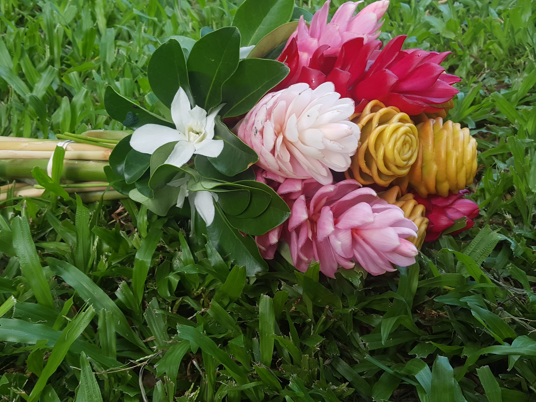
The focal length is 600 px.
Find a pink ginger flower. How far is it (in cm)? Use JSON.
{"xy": [342, 229], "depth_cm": 45.8}
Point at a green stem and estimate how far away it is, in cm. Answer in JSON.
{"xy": [30, 163], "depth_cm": 65.9}
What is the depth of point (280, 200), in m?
0.472
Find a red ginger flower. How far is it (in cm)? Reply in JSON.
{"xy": [376, 73], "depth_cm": 49.1}
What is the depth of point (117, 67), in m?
0.861
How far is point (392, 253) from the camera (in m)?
0.450
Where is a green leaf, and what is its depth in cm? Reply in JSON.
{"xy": [95, 297], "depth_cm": 53.7}
